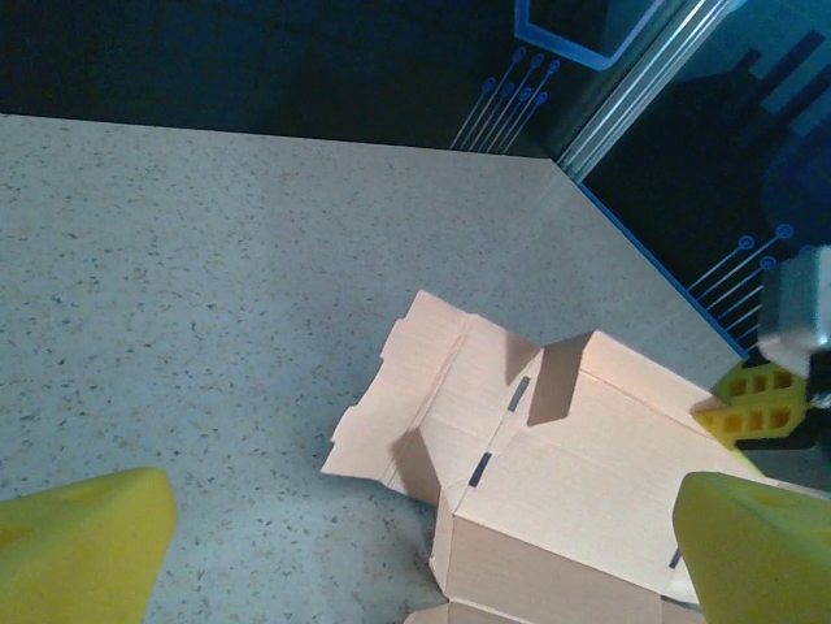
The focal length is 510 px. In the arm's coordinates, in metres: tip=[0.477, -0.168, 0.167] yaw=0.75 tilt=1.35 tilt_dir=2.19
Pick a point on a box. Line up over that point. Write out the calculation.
Box: pixel (584, 455)
Spot straight below the gripper: below the picture
Offset right in the picture ~ 0.150 m
Offset up in the picture ~ 0.106 m
Picture right, in the arm's axes = (cos(yaw), sin(yaw)) = (cos(0.75), sin(0.75)) = (0.732, 0.682)
Picture up, in the arm's axes = (-sin(yaw), cos(yaw)) = (-0.682, 0.732)
Move = offset right * picture right + offset up * picture up = 0.150 * (0.732, 0.682) + 0.106 * (-0.682, 0.732) = (0.038, 0.180) m
Goal = tip + move = (0.477, -0.168) + (0.038, 0.180) = (0.515, 0.012) m
Distance to move = sqrt(0.038**2 + 0.180**2) = 0.184 m
Lined up to begin with (within 0.02 m)? 0.184 >= 0.02, so no
